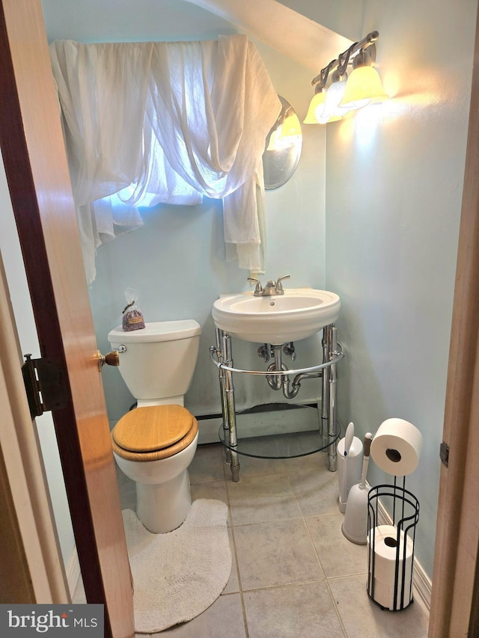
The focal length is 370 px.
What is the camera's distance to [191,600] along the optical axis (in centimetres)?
126

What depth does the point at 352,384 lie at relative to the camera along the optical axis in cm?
180

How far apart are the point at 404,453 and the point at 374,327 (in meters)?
0.53

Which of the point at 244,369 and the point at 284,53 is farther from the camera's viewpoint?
the point at 244,369

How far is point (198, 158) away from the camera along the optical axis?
1653 mm

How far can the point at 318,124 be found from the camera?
6.05 feet

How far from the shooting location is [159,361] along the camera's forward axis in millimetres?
1812

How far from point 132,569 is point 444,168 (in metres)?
1.71

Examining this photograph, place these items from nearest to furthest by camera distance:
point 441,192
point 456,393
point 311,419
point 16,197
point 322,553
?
point 16,197 < point 456,393 < point 441,192 < point 322,553 < point 311,419

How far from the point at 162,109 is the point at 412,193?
1112mm

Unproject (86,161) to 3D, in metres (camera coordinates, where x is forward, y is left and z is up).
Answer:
(1.56, 0.65, 0.67)

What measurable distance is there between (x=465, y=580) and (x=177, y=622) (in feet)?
3.07

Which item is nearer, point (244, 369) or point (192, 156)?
point (192, 156)

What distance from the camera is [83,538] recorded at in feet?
2.12

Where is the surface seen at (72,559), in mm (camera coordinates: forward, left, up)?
(1278, 581, -835)

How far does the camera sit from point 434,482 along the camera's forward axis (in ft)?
3.77

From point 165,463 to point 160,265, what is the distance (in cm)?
99

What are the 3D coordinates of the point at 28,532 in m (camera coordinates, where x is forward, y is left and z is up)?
(0.51, 0.29, -0.30)

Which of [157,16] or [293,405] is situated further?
[293,405]

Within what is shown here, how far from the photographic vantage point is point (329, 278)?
6.50 feet

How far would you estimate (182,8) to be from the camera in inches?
63.7

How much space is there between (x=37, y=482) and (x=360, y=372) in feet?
4.66

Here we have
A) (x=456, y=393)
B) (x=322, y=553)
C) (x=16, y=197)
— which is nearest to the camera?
(x=16, y=197)
